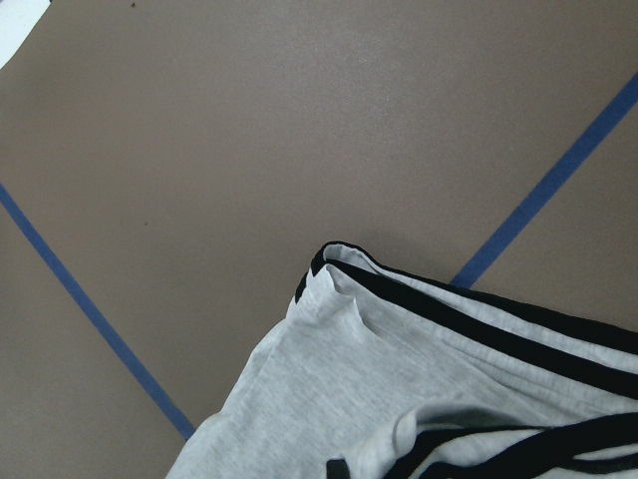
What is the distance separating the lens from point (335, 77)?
29.6 centimetres

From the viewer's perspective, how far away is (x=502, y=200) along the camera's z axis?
0.829ft

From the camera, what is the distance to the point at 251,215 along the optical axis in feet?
0.983

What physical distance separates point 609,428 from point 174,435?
24.4 cm

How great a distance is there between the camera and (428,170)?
0.268 meters

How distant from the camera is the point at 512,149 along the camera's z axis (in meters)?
0.255

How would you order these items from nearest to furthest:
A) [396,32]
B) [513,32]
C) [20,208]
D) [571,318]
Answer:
[571,318] < [513,32] < [396,32] < [20,208]

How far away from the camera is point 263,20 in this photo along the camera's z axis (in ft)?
1.049

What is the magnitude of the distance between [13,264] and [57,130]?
111 mm

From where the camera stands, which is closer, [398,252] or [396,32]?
[398,252]

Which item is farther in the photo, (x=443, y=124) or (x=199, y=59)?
(x=199, y=59)

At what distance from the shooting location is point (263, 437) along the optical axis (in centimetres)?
26.1

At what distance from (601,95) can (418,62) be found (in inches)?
4.01

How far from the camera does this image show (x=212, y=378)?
29.1 centimetres

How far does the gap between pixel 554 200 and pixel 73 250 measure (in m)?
0.324

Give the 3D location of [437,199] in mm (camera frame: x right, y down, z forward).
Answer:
(67, -22, 264)

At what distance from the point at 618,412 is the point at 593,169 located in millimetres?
122

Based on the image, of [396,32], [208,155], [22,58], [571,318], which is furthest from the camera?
[22,58]

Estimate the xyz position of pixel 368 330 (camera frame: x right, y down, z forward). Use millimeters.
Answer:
(27, 52, 257)

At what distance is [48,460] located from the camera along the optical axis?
0.320m

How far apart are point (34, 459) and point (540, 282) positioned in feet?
1.160

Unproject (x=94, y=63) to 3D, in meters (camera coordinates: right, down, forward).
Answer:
(-0.179, -0.138, 0.364)

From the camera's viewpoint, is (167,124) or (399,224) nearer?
(399,224)
